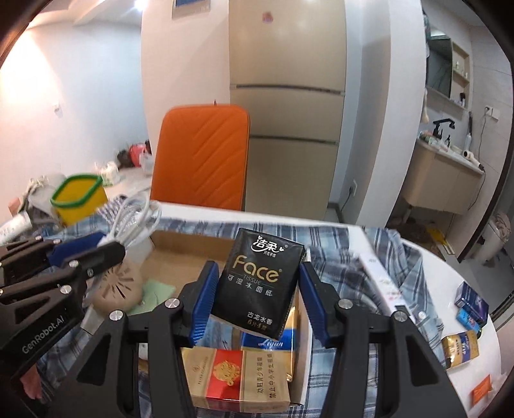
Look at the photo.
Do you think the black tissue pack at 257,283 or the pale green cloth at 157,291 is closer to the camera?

black tissue pack

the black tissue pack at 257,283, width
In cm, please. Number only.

5

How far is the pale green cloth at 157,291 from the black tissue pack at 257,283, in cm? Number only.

15

